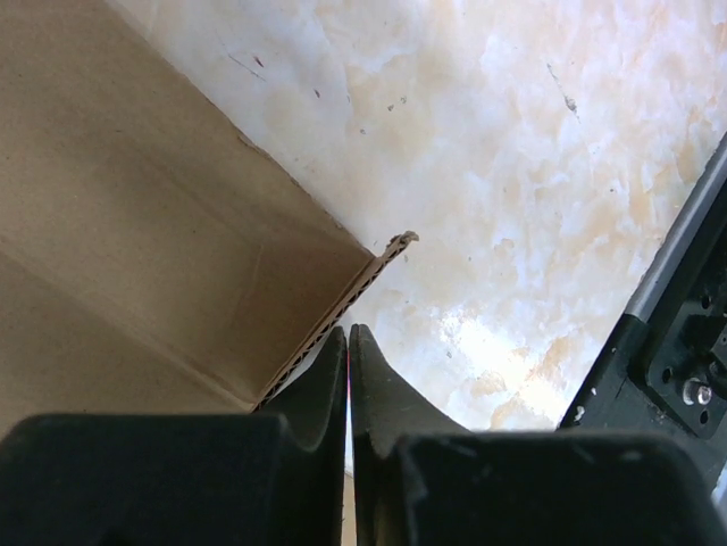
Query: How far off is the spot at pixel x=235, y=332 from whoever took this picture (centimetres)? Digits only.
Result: 14.0
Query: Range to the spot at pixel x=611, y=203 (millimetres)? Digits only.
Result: 208
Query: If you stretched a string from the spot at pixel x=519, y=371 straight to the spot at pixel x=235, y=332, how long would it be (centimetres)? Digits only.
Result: 11.4
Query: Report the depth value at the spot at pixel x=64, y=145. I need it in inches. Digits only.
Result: 4.5
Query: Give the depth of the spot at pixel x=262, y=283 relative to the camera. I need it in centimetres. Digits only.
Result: 14.2
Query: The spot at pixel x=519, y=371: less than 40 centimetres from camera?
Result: Yep.
